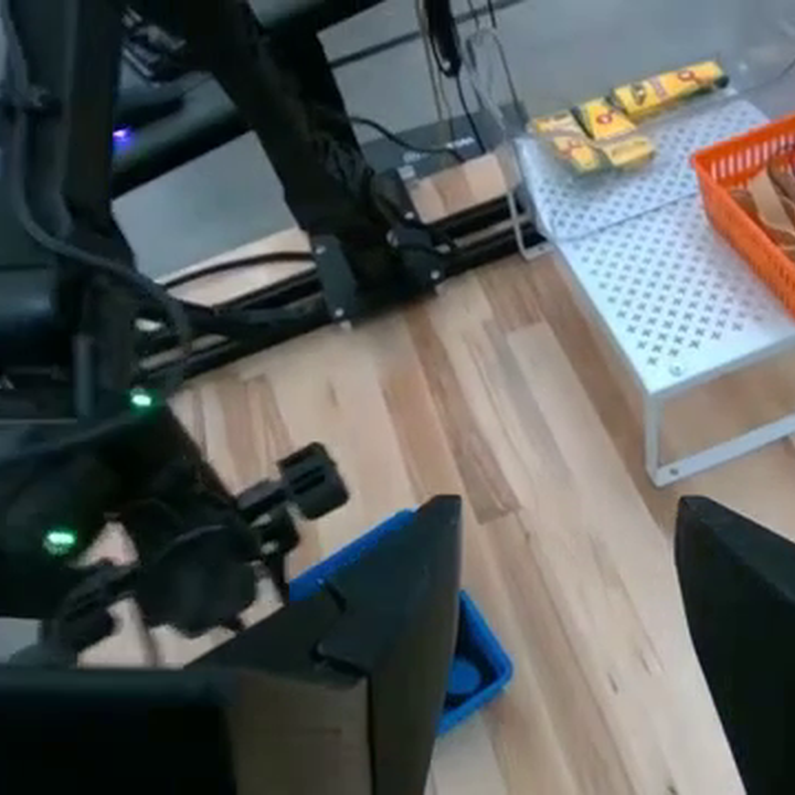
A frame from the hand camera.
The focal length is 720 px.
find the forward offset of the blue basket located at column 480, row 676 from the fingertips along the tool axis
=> About 32.0 cm.
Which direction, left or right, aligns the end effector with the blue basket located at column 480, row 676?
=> Left, judging by the image.
